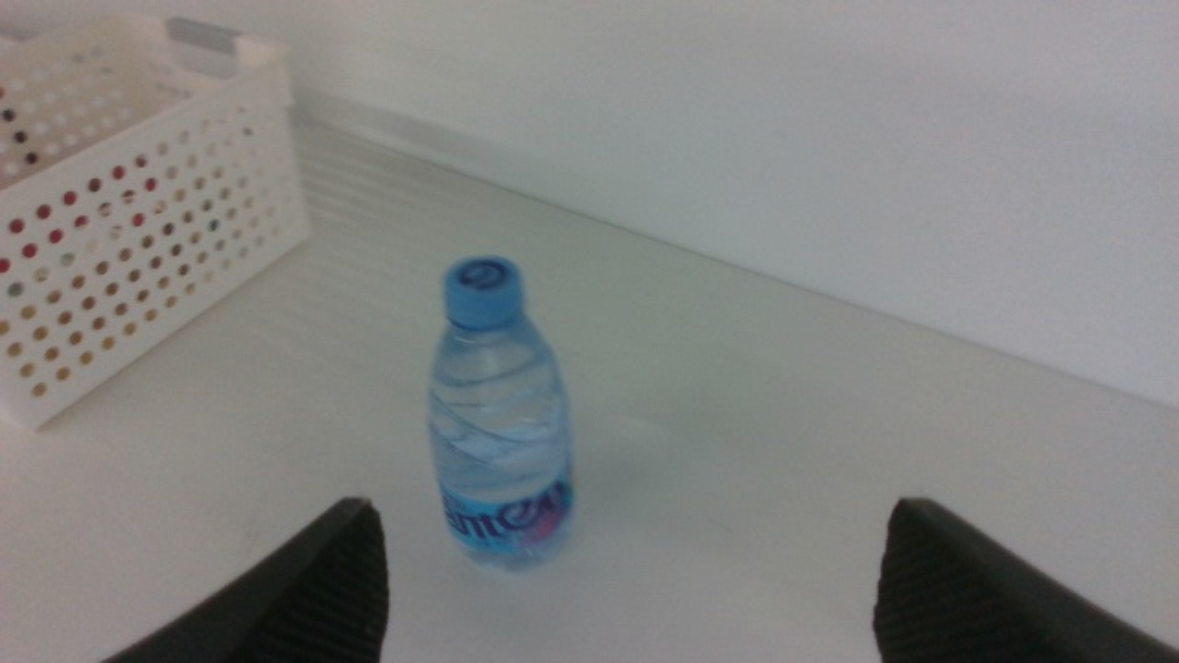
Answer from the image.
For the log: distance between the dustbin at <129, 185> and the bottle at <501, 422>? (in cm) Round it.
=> 30 centimetres.
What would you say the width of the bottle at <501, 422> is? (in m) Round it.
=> 0.06 metres.
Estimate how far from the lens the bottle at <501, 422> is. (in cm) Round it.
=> 34 centimetres.
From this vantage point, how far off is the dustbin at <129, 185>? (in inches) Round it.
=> 19 inches.
